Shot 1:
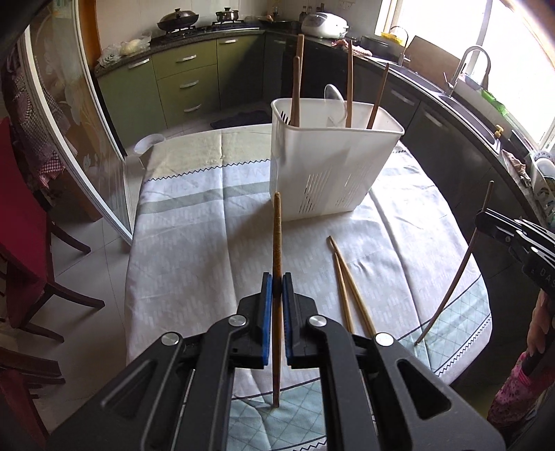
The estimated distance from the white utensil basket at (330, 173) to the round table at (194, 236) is 19.4 cm.
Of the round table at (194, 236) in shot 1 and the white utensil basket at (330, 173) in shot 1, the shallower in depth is the white utensil basket.
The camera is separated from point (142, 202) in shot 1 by 30.0 cm.
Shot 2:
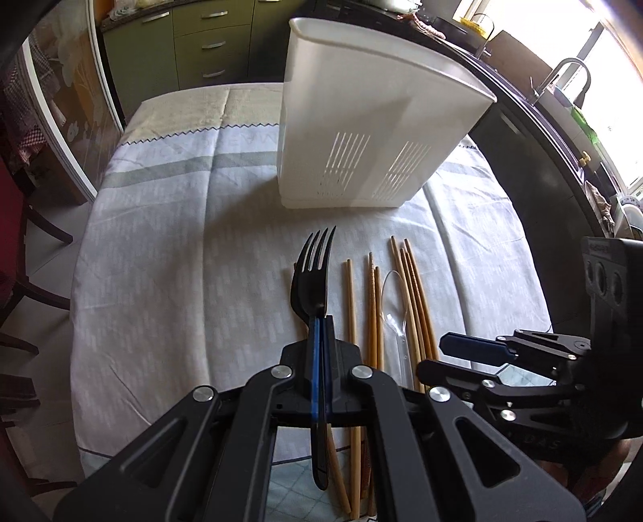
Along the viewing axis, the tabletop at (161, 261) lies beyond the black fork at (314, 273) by 5.6 cm.
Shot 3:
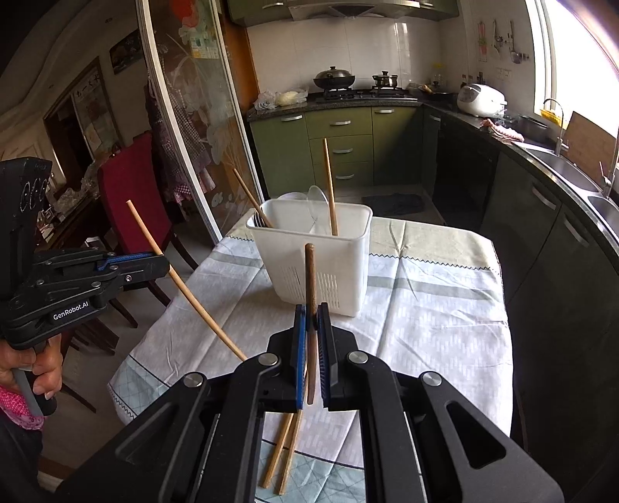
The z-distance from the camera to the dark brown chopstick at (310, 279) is 13.3 cm.
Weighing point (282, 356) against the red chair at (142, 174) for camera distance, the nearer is point (282, 356).
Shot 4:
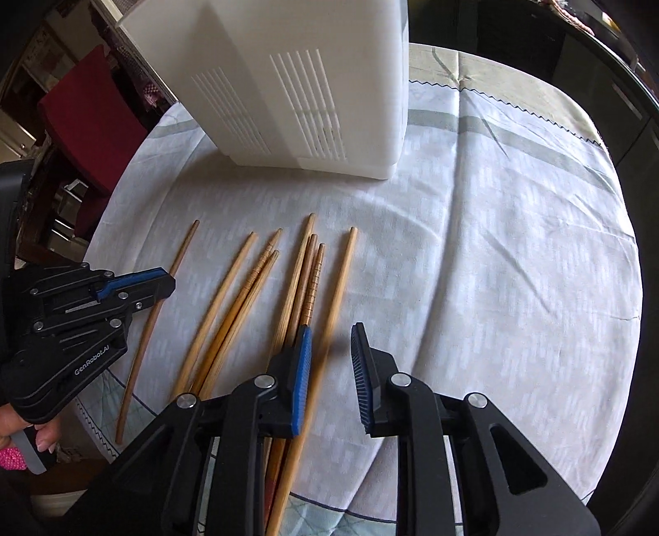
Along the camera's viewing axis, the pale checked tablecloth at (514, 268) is 12.2 cm out.
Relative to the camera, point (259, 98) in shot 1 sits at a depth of 168.5 cm.
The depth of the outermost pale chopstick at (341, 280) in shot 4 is 13.9 cm.
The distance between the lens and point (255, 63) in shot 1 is 133.9 cm.
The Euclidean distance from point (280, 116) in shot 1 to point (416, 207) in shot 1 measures 32.0 cm.
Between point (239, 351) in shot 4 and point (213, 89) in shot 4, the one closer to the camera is point (213, 89) in shot 4.
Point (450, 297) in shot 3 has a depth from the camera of 33.1 cm.
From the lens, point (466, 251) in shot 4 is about 13.1 cm away.
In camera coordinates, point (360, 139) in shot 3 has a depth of 155.6 cm.
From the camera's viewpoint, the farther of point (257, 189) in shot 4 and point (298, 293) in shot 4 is point (257, 189) in shot 4.
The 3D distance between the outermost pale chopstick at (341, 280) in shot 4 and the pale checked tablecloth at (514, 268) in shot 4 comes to 10.6 cm.
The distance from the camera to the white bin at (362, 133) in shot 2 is 14.4 cm.
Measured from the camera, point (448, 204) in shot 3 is 130.5 cm away.
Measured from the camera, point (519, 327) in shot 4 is 11.2 cm away.
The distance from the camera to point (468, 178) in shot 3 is 99.5 cm.
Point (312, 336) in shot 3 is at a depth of 11.9 cm.
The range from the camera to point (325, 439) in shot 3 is 22.1 cm.
